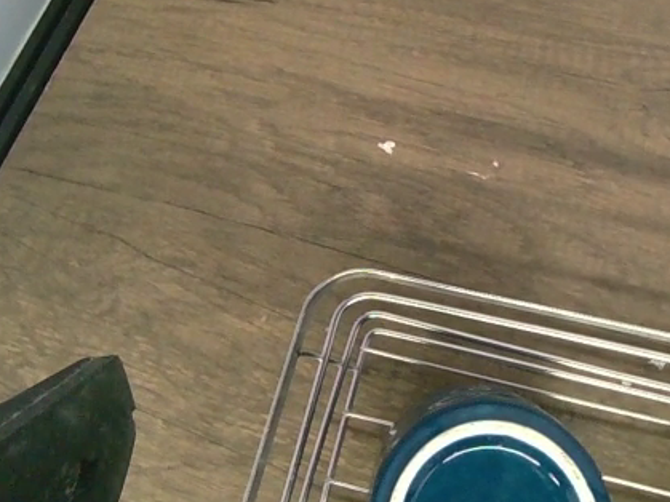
- From the jaws, how far left or right is the mug (inches)?
- Just about 0.9 inches right.
- is the black frame rail on the gripper's right side
- no
- Ignoring left-right and up-down, how far ahead of the fingers along the gripper's axis is the black frame rail (inches)?
- The black frame rail: 13.4 inches.
